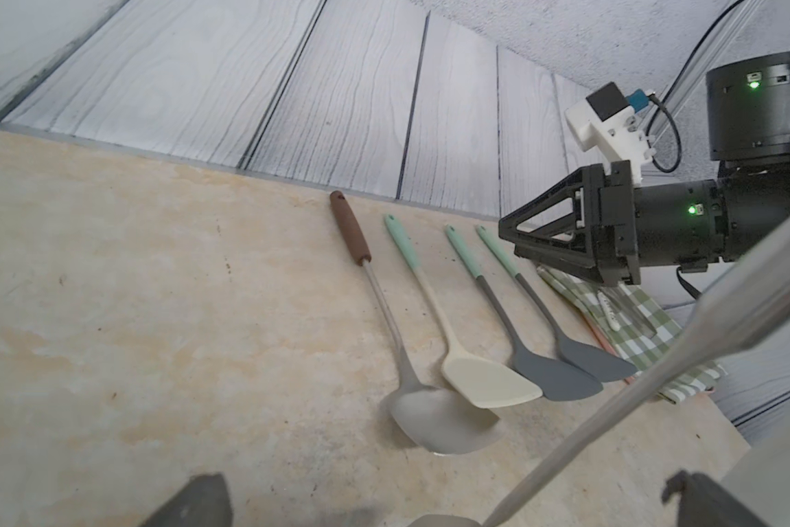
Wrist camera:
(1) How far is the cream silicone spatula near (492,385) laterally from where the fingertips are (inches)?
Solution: 2.1 inches to the right
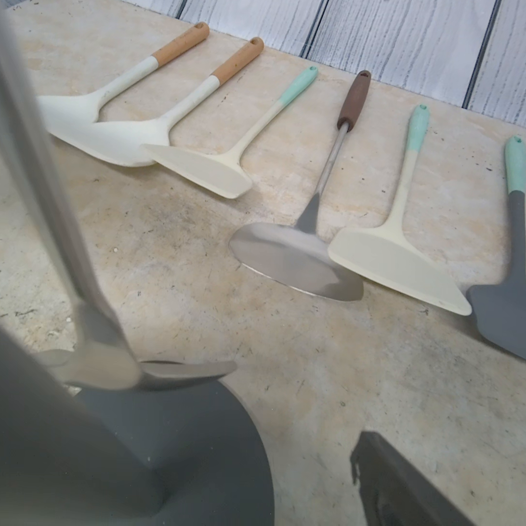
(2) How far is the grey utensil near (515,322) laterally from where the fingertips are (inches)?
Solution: 7.9 inches to the right
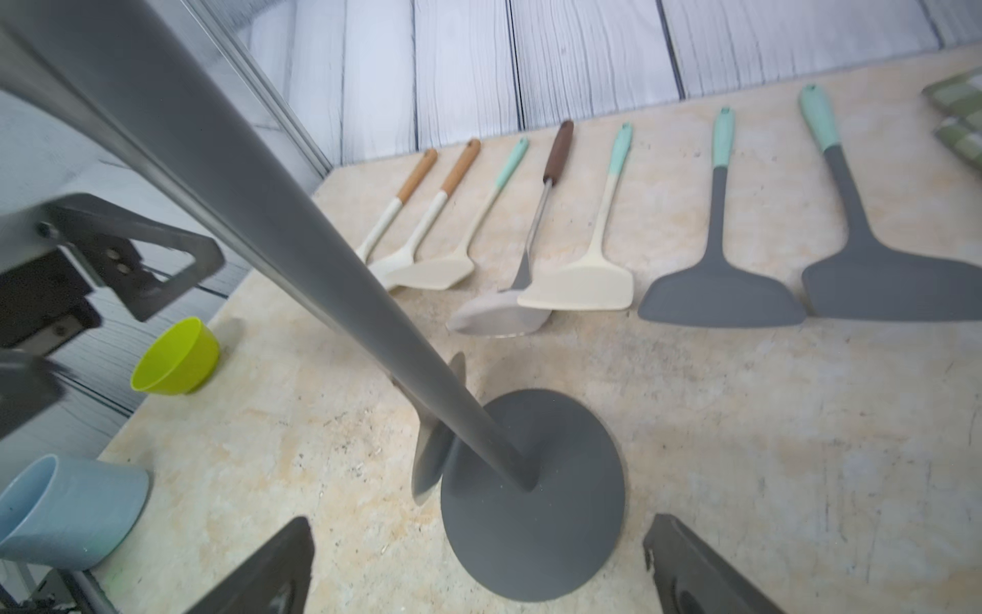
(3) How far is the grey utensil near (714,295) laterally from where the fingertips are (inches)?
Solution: 6.5 inches to the right
